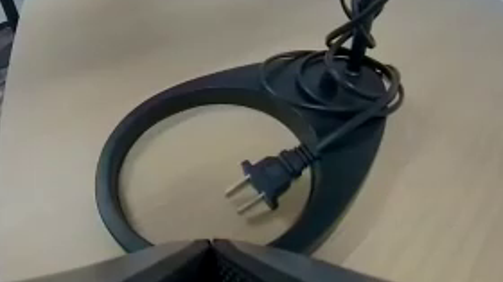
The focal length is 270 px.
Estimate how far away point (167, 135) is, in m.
0.19
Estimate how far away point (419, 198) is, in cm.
13.6
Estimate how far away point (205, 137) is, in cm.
18.3
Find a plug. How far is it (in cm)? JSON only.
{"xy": [270, 175], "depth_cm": 13.6}
